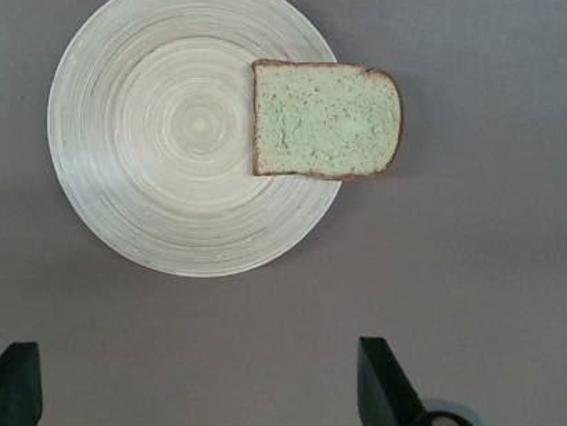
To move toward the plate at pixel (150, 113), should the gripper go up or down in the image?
Up
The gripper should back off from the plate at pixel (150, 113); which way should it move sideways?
Right
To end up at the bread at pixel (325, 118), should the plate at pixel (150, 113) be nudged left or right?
Right
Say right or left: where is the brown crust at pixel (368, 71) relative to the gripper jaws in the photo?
Right
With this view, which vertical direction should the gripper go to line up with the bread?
Up
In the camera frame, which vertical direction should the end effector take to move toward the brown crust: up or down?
Up
